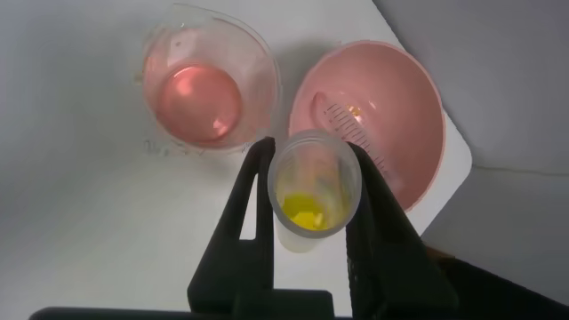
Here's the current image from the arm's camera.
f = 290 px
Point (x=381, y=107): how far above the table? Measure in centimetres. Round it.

approx. 3 centimetres

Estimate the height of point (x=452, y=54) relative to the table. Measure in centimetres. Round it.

approx. 5 centimetres

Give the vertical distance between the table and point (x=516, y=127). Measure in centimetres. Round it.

approx. 7 centimetres

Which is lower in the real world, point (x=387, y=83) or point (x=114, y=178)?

point (x=114, y=178)

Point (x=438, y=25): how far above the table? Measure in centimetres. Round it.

approx. 5 centimetres

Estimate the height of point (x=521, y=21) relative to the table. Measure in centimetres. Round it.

approx. 11 centimetres

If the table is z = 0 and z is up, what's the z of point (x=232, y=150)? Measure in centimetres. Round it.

approx. 0 centimetres

